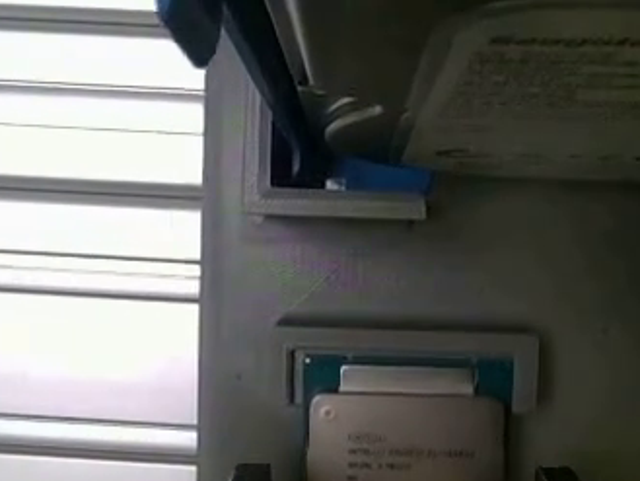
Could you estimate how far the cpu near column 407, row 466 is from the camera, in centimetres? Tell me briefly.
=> The camera is separated from the cpu near column 407, row 466 by 16.2 centimetres.
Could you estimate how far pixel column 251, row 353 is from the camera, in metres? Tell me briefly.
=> Seen from the camera, pixel column 251, row 353 lies at a depth of 0.175 metres.
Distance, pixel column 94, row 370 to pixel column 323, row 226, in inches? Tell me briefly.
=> From pixel column 94, row 370 to pixel column 323, row 226 it is 2.6 inches.
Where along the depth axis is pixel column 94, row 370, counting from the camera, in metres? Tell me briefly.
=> Relative to the camera, pixel column 94, row 370 sits at a depth of 0.184 metres.
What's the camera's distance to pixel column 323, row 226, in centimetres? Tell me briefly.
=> In camera coordinates, pixel column 323, row 226 has a depth of 17.4 centimetres.
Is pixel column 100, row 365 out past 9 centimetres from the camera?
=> Yes.
